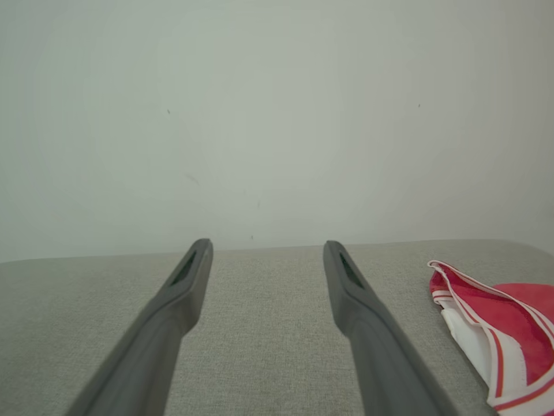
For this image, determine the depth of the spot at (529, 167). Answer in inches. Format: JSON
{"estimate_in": 25.3}

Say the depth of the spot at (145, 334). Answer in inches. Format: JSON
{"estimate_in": 2.8}

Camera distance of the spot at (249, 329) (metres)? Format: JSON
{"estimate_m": 0.284}

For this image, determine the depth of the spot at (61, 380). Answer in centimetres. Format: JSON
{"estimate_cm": 24.1}

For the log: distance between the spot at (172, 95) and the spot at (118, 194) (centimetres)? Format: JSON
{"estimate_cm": 30.0}

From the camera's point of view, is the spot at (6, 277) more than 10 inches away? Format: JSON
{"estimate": true}

